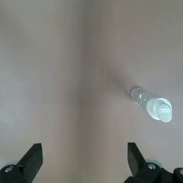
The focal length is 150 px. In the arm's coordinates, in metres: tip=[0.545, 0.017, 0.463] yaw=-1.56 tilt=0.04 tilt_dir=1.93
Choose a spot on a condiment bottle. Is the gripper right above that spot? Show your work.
Condiment bottle: at (154, 104)
Spot straight below the gripper: (97, 91)
Offset right in the picture ≈ 0.156 m
Offset up in the picture ≈ -0.010 m
Picture right, in the arm's axes = (cos(yaw), sin(yaw)) = (cos(-1.56), sin(-1.56)) = (0.011, -1.000)
Picture up, in the arm's axes = (-sin(yaw), cos(yaw)) = (1.000, 0.011)
Move = offset right * picture right + offset up * picture up = 0.156 * (0.011, -1.000) + (-0.010) * (1.000, 0.011) = (-0.008, -0.156) m
New position = tip + move = (0.545, 0.017) + (-0.008, -0.156) = (0.537, -0.139) m
Length of the move = sqrt((-0.008)^2 + (-0.156)^2) = 0.156 m
Lined up (within 0.02 m)? 0.156 >= 0.02, so no
